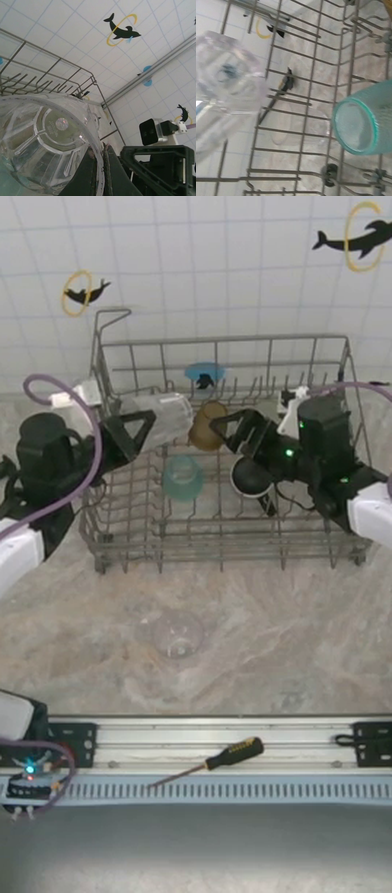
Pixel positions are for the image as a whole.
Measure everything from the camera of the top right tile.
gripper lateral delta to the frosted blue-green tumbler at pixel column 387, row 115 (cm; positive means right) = 7.8
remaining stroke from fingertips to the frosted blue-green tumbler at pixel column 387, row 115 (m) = 0.094
